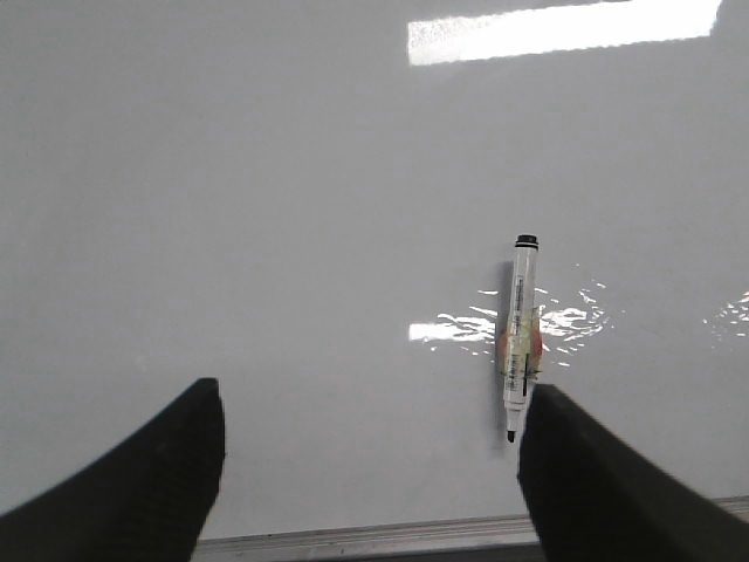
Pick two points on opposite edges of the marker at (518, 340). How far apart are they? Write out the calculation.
Real size ≈ 13.7 cm
Endpoints: (514, 438), (524, 235)
Apparent size = √((524 − 514)² + (438 − 235)²) = 203 px
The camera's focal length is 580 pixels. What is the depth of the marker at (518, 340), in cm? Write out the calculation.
Distance from the camera = focal length × real size / apparent size = 580 × 13.7 / 203 = 39.1 cm
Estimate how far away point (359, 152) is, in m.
0.432
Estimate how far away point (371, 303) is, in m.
0.412
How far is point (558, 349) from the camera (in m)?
0.408
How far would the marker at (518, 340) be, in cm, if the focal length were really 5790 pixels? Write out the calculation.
Distance from the camera = focal length × real size / apparent size = 5790 × 13.7 / 203 = 390.8 cm
